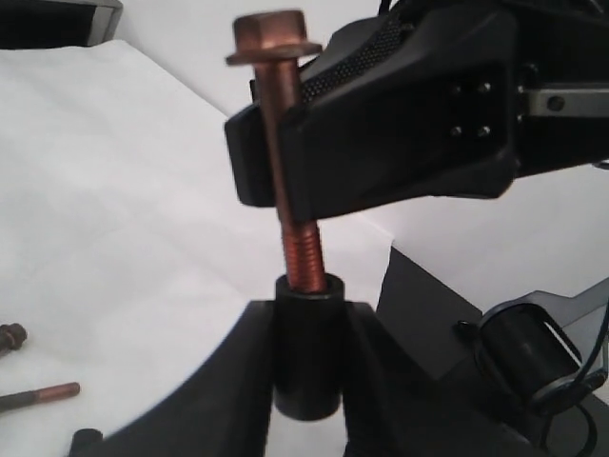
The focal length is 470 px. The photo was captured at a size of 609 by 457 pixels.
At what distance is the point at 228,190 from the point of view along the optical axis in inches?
24.18

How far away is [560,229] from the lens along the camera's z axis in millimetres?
658

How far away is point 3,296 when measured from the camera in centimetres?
34.5

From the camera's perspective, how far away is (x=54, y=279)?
14.91 inches

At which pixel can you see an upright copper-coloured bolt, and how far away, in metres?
(273, 143), 0.099 metres

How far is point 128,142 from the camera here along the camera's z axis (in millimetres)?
576

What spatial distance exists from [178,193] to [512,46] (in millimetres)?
474

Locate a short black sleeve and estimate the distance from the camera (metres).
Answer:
(306, 382), 0.105 metres

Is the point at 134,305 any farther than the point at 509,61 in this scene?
Yes

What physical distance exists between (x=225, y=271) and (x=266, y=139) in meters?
0.407

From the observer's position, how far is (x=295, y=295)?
103 mm

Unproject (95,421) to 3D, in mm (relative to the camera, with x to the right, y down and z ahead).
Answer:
(-139, 141, 314)

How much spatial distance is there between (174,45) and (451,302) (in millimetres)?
599

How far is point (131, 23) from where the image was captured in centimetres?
77.7

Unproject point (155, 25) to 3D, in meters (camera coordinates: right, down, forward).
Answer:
(-0.241, -0.295, 0.764)

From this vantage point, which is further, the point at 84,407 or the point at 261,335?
the point at 84,407

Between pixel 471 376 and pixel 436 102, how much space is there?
39.2 cm

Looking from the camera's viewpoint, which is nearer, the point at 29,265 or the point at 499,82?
the point at 499,82

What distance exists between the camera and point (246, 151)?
10.5 cm
